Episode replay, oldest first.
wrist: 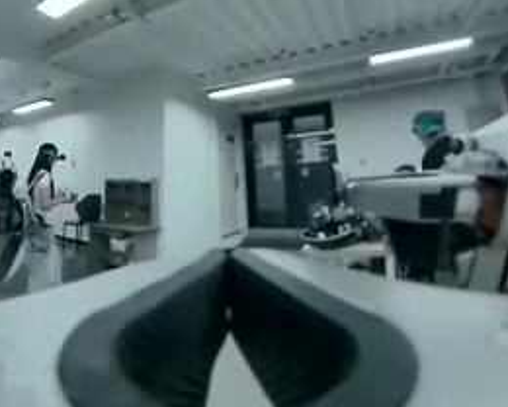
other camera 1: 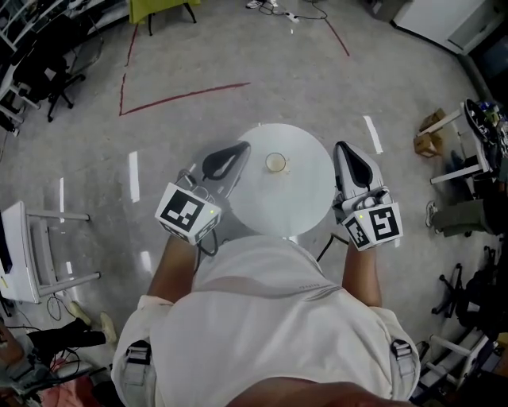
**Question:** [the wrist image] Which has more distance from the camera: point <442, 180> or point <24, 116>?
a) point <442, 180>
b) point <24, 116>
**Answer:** b

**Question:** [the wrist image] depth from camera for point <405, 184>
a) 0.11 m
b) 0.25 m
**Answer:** b

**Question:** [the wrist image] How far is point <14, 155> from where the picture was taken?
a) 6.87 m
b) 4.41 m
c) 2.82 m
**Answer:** b

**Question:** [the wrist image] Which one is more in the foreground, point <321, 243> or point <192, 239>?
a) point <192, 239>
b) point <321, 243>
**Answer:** b

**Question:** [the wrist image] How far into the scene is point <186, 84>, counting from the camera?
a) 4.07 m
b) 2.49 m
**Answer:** a

